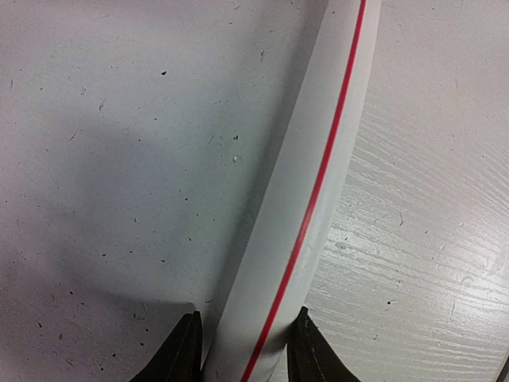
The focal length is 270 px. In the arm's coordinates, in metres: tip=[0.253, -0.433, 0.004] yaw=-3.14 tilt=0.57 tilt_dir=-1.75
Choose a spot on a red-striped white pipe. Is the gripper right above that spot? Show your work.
Red-striped white pipe: at (280, 262)
Where the gripper would land: (248, 323)
Offset right in the picture ≈ 0.010 m
Offset up in the picture ≈ 0.025 m
Picture right, in the arm's axes = (cos(yaw), sin(yaw)) = (cos(-3.14), sin(-3.14)) = (-1.000, -0.002)
Picture up, in the arm's axes = (-sin(yaw), cos(yaw)) = (0.002, -1.000)
Move = offset right × picture right + offset up × picture up = 0.010 × (-1.000, -0.002) + 0.025 × (0.002, -1.000) = (-0.010, -0.025) m
New position = tip + move = (0.253, -0.433) + (-0.010, -0.025) = (0.243, -0.458) m
Distance to move = √((-0.010)² + (-0.025)²) = 0.027 m
Lined up (within 0.02 m)? 0.027 ≥ 0.02, so no
